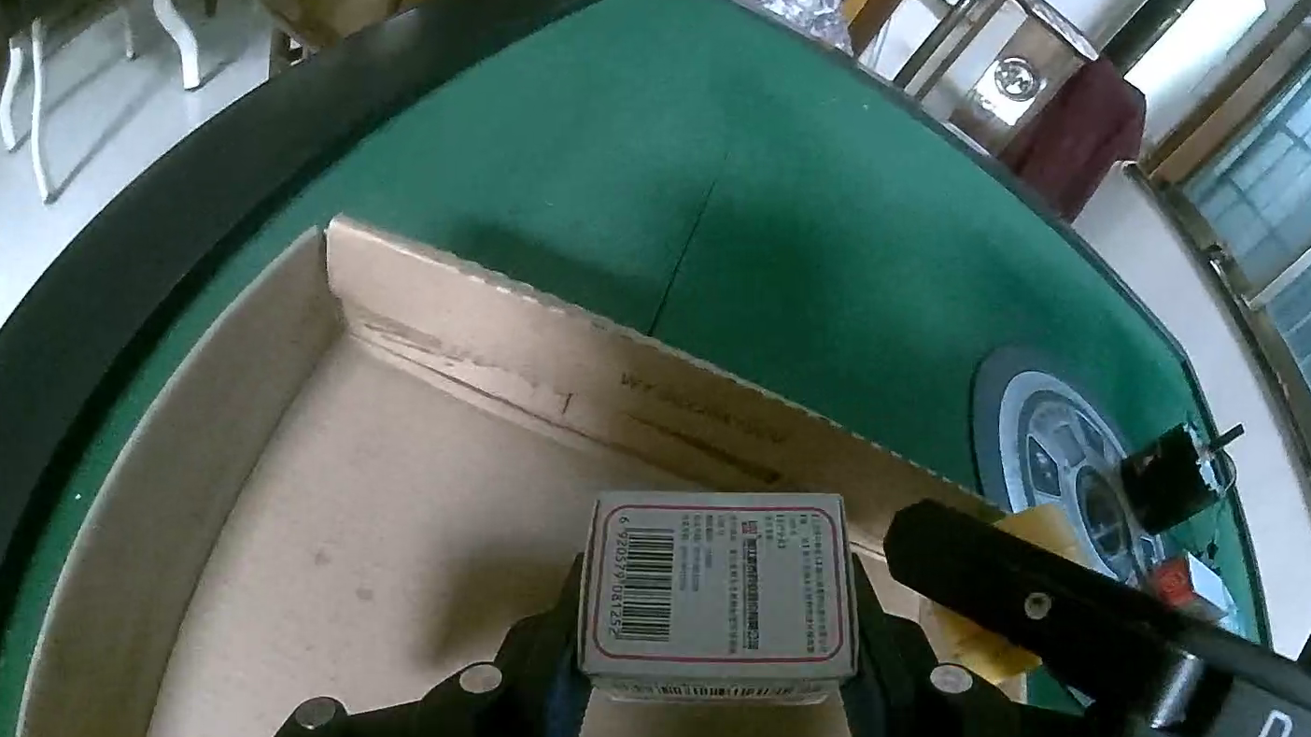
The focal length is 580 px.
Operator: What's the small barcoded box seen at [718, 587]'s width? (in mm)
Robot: 45 mm
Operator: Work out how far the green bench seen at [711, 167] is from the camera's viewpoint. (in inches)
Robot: 9 in
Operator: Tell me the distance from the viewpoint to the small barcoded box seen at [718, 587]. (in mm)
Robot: 91 mm
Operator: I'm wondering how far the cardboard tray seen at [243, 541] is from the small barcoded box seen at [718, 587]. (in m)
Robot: 0.10 m
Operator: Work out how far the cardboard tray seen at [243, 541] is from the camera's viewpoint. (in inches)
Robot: 4 in
